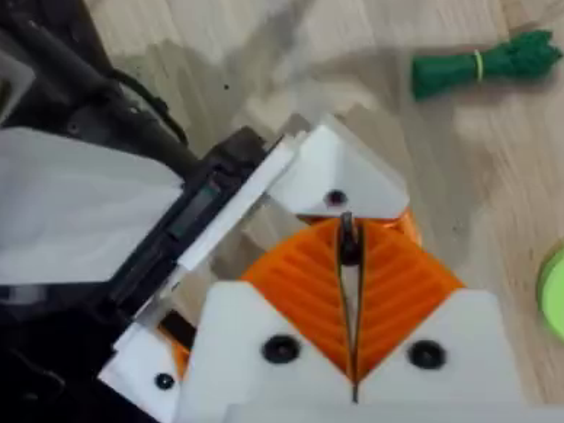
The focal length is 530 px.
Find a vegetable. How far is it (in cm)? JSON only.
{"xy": [487, 63], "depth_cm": 36.3}
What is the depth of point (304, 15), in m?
0.384
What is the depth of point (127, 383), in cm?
26.2
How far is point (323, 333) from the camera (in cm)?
15.3
